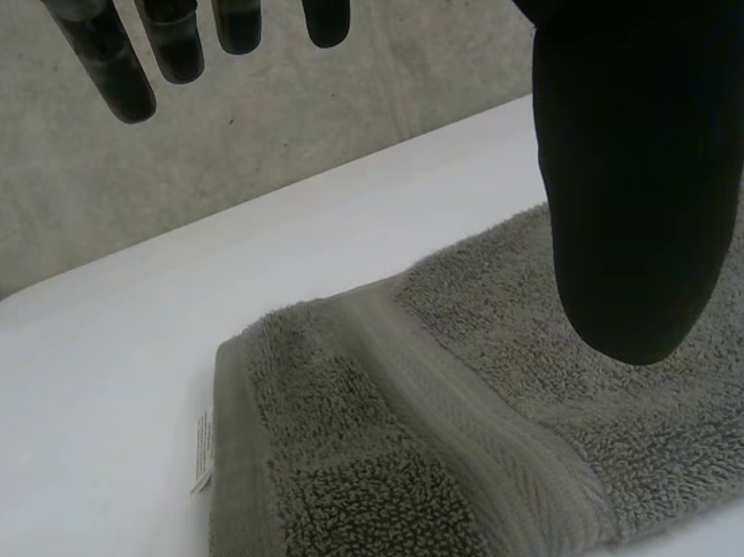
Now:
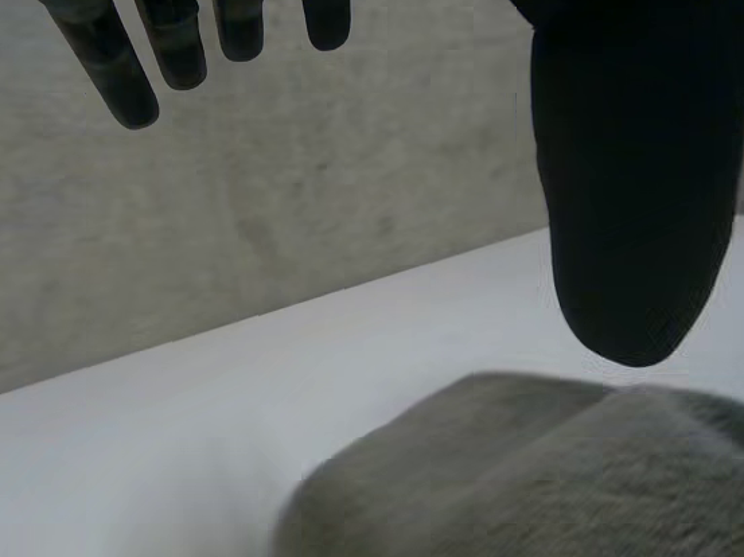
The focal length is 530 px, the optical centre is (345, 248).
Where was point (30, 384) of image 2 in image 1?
[227, 208]
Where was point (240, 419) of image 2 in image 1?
[431, 205]
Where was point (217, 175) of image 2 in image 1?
out of view
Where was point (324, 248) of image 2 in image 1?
[476, 64]
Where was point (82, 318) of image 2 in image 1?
[262, 147]
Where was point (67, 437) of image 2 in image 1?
[280, 235]
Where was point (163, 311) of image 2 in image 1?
[330, 137]
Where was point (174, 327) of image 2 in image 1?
[341, 152]
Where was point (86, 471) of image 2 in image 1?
[308, 251]
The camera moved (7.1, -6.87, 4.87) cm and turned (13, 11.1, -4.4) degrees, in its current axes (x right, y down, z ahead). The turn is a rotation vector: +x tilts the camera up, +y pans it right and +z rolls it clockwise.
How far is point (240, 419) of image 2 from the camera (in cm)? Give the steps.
Match in image 1: (431, 205)
Lens distortion: small
With the camera's turn undone = (431, 205) rotated by (-13, -11.1, 4.4) degrees = (326, 329)
Disparity in y = 329 - 419 = -90 px
Pixels from centre = 329 - 248 = 81 px
Depth = (focal length × move down - pixels from centre × move ahead) / disparity = (530 × (-6.87) - 81 × 4.87) / (-90) = (-3641.1 - 394.47) / (-90) = -4035.57 / (-90) = 44.8 cm
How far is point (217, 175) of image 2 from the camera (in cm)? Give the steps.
Match in image 1: out of view, so can't triangulate
Depth ≈ 64.0 cm
